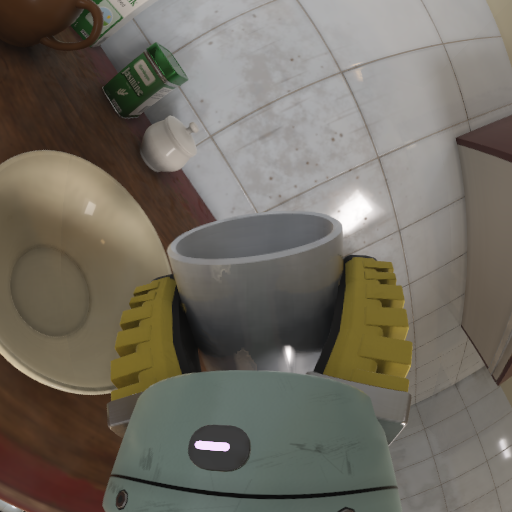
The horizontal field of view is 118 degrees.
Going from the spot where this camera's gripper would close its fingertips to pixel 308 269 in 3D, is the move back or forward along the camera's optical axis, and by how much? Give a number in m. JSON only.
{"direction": "back", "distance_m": 0.036}

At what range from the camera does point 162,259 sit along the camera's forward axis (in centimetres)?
18.7

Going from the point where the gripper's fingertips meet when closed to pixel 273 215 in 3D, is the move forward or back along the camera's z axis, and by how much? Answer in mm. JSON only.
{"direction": "forward", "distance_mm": 28}

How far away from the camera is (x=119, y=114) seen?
30.7 centimetres

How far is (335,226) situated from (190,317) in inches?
2.80

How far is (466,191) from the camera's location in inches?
19.08

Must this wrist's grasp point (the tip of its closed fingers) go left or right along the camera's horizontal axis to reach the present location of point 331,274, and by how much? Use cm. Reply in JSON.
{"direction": "right", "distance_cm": 2.5}

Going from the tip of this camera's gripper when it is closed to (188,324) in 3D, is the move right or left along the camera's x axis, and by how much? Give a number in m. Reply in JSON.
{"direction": "left", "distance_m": 0.034}

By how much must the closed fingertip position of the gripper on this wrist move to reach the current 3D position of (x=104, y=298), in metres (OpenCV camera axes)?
(-0.123, 0.012, 0.053)

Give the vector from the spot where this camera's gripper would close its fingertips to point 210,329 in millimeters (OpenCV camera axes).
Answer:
(-20, 6, -25)

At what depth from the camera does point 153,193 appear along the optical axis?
0.334 meters

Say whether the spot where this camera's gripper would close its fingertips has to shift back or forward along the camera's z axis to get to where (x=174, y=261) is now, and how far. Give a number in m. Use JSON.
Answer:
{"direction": "back", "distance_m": 0.026}

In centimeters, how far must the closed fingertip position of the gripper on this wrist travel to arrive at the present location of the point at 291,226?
4.9

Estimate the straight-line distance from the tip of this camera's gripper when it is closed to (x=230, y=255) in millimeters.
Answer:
44

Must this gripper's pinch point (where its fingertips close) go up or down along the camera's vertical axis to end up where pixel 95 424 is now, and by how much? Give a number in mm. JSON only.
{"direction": "down", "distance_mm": 98}

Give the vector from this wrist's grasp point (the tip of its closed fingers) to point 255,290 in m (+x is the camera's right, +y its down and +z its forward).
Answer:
(-0.003, -0.011, -0.038)

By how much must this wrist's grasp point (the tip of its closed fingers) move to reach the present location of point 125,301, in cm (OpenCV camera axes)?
(-10.6, 1.4, 5.9)

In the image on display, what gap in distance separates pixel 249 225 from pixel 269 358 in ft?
0.270

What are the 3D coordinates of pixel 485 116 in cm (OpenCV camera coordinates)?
(60.7, -36.9, 37.9)

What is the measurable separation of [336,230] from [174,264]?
0.063 metres
